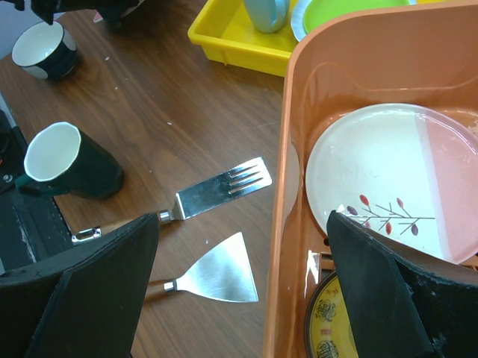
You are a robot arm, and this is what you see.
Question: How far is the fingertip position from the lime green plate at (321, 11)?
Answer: Around 44.2 cm.

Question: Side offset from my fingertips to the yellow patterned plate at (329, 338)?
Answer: Right by 8.8 cm.

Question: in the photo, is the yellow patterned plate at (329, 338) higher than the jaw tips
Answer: No.

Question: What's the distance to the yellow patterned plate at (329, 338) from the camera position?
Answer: Around 29.7 cm.

